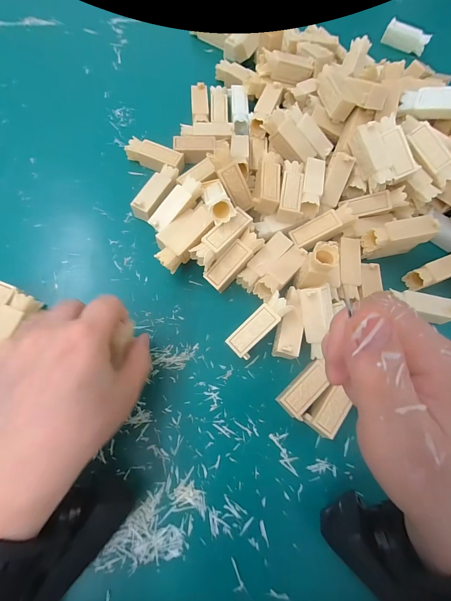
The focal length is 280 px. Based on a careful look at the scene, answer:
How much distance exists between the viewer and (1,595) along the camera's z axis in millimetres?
123

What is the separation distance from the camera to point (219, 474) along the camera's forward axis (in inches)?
8.48

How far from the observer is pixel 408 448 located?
0.104m

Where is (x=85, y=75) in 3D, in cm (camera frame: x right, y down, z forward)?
(-18.0, -28.8, 35.6)

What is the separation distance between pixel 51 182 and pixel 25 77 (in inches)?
6.65

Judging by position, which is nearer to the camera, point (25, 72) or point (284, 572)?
point (284, 572)

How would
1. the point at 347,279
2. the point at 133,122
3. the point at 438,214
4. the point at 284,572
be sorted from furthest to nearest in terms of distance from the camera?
the point at 133,122 → the point at 438,214 → the point at 347,279 → the point at 284,572

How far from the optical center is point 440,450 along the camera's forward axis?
101mm

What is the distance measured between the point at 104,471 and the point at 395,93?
1.382 ft

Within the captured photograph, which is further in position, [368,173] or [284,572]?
[368,173]

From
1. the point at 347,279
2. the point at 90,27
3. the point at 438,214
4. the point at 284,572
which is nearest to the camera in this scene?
the point at 284,572

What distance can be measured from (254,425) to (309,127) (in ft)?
0.967

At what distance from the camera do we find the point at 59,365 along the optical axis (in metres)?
0.149

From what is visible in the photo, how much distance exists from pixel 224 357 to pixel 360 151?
9.27 inches

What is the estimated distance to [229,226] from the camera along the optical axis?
9.63 inches

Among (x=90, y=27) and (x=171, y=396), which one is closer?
(x=171, y=396)

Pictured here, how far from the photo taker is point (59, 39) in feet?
1.226

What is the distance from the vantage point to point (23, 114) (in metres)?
0.330

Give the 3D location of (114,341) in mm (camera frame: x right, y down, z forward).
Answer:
(-84, 31, 208)

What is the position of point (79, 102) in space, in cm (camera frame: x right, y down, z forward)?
(-17.8, -24.1, 33.8)

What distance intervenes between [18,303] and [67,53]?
357 millimetres

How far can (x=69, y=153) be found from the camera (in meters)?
0.314

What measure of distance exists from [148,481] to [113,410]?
84 mm
